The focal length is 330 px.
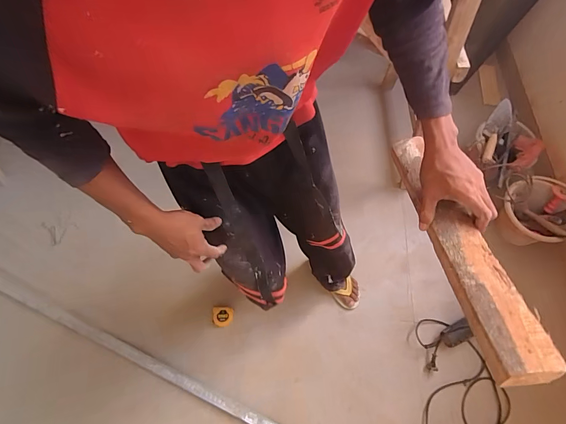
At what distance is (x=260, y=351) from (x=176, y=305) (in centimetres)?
33.3

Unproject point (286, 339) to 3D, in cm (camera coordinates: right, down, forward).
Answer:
(1.7, 44.7, 116.5)

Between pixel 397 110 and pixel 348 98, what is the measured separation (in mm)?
258

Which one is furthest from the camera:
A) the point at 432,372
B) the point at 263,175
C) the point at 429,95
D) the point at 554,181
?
the point at 554,181

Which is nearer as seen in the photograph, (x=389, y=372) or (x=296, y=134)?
(x=296, y=134)

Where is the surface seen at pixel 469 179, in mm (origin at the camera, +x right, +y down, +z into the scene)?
(239, -42, 410)

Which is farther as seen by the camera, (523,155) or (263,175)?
(523,155)

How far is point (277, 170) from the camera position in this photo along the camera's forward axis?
62.5 centimetres

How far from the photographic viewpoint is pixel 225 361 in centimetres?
111.1

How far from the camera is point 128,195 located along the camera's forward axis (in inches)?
17.65

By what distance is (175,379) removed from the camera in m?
1.080

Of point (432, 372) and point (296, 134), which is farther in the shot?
point (432, 372)

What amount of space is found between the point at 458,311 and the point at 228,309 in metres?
0.792

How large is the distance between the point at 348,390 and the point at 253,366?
0.319m

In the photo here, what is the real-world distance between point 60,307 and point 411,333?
4.024 ft

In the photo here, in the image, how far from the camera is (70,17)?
0.194m

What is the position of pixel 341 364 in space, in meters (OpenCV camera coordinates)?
(0.196, 0.504, 1.089)

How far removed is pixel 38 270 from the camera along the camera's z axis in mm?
1301

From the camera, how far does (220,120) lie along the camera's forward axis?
0.363m

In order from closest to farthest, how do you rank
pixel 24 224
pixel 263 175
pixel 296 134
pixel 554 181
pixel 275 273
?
pixel 296 134 < pixel 263 175 < pixel 275 273 < pixel 554 181 < pixel 24 224

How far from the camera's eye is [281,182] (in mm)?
665

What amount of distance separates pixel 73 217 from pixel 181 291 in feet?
1.869

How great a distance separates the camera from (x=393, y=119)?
61.90 inches
